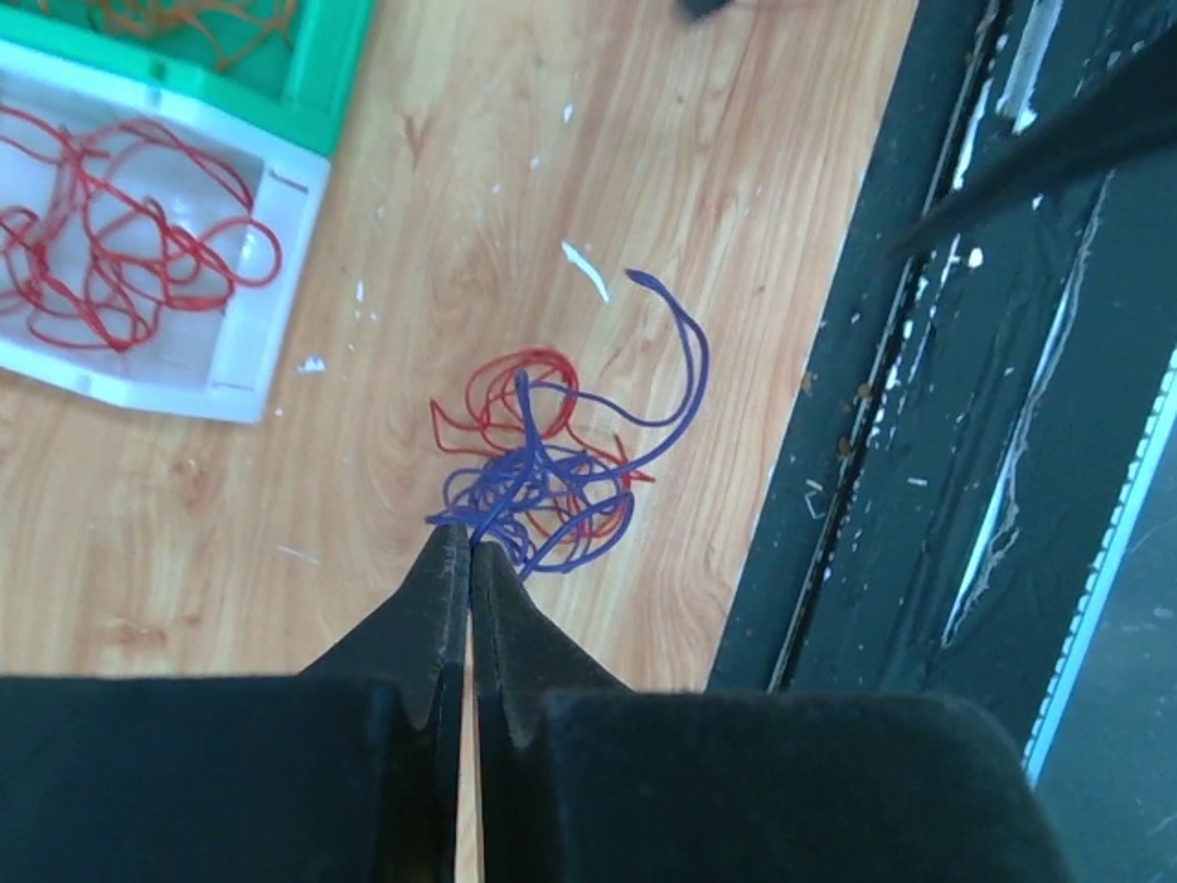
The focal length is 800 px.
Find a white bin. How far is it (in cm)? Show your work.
Position in the image: (48, 368)
Opposite edges: (3, 368), (96, 70)
Span in pixels = sqrt((96 - 3)^2 + (368 - 70)^2) = 312 px
Physical span ≈ 12.0 cm
Distance = focal length * physical span / span in pixels = 800 * 12.0 / 312 = 30.8 cm
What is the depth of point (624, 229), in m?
0.367
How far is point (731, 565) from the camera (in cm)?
38.3
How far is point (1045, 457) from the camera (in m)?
0.365
